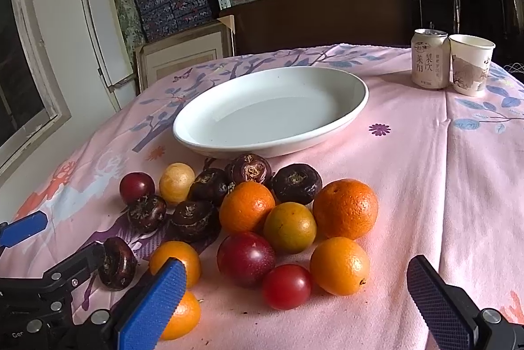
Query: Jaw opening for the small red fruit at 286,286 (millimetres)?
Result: ~31 millimetres.
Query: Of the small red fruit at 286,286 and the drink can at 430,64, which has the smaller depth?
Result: The small red fruit.
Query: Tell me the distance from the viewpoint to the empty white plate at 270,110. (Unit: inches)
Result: ~14.9 inches.
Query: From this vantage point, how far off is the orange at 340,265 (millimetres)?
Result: ~152 millimetres.
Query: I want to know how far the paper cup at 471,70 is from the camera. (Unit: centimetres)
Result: ~31.2 centimetres.
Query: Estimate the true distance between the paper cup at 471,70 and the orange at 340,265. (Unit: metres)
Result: ~0.345 metres.
